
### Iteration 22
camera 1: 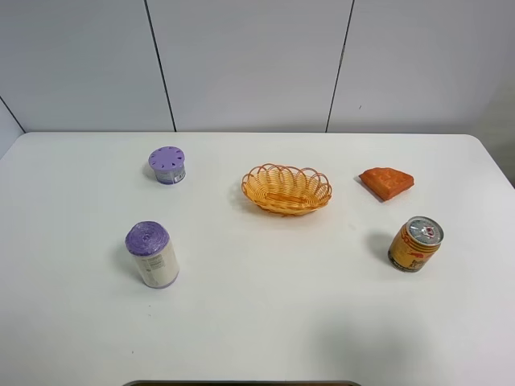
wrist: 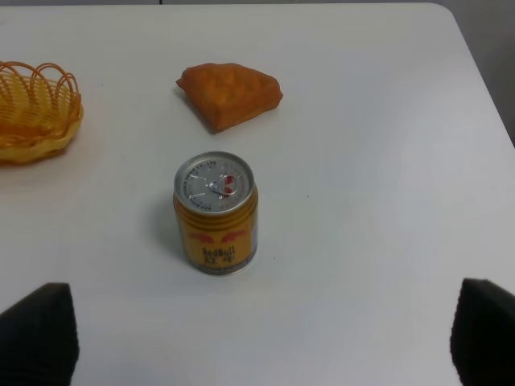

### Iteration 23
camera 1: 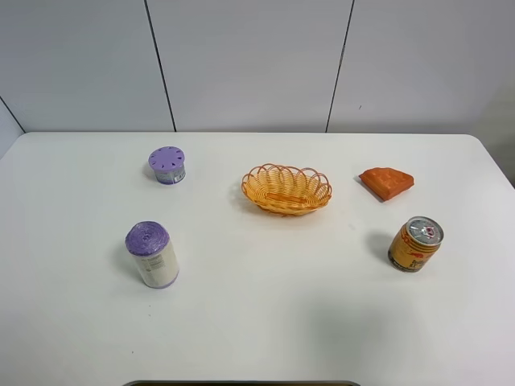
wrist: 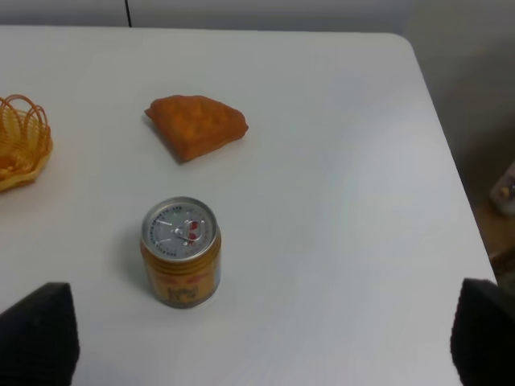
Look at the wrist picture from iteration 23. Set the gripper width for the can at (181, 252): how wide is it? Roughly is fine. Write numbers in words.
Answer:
Sixty-one millimetres.
